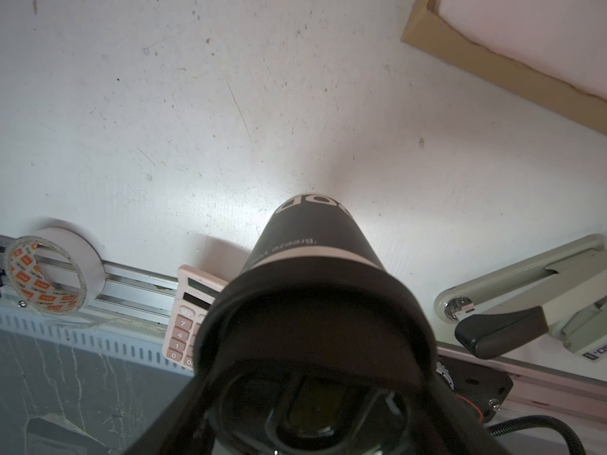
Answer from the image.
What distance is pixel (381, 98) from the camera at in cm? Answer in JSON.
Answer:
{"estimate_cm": 21.2}
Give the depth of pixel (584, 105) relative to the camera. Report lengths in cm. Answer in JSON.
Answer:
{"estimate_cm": 16.7}
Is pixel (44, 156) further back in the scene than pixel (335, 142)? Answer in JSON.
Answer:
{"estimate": true}
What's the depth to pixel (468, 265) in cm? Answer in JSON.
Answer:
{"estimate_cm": 25.1}
